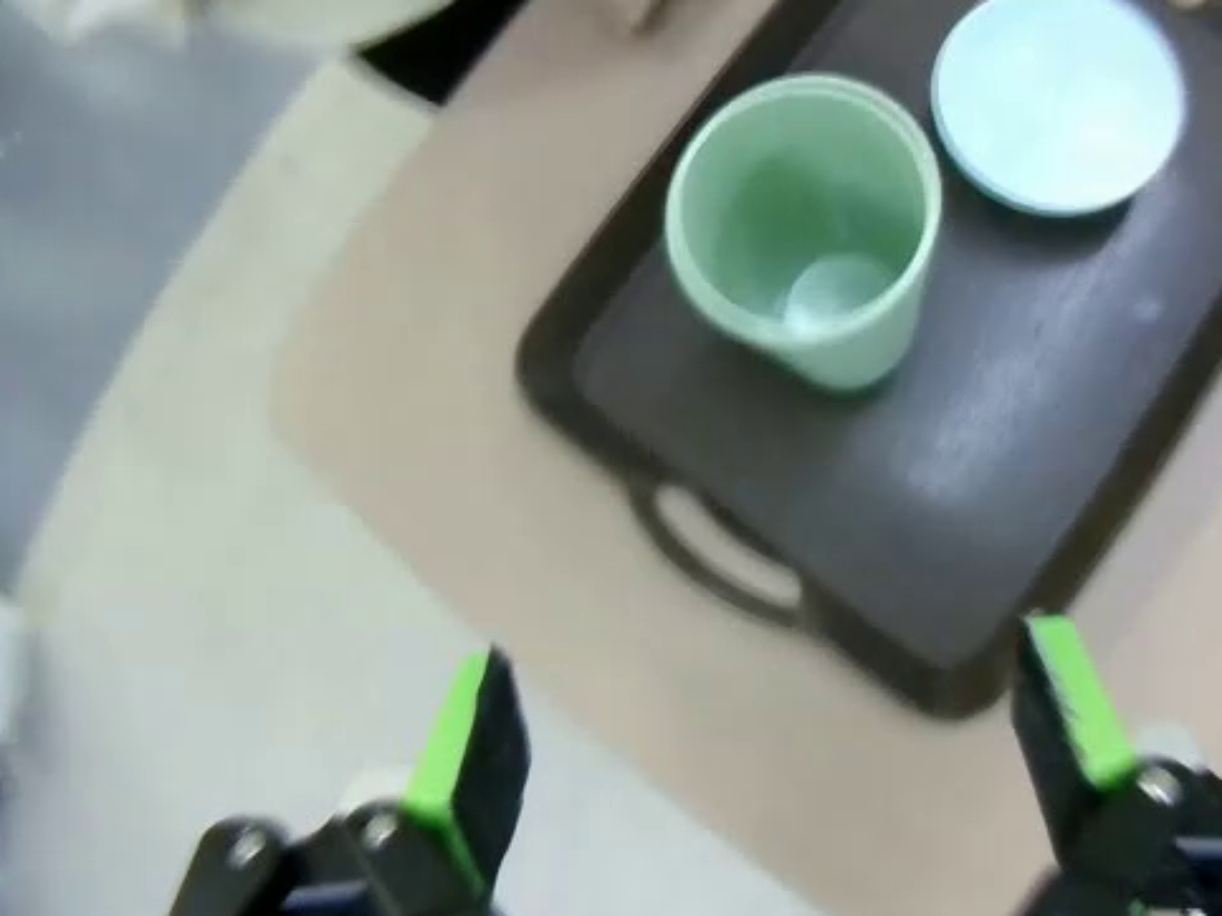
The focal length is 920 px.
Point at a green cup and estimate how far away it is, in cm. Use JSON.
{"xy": [805, 231], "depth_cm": 40.5}
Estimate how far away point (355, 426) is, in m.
0.501
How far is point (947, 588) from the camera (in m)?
0.408
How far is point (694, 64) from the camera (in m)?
0.493
